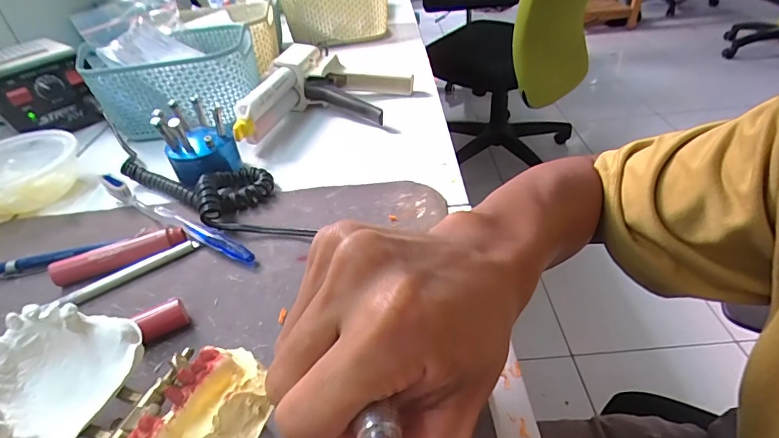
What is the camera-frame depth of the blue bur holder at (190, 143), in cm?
38.7
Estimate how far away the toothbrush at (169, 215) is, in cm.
33.9
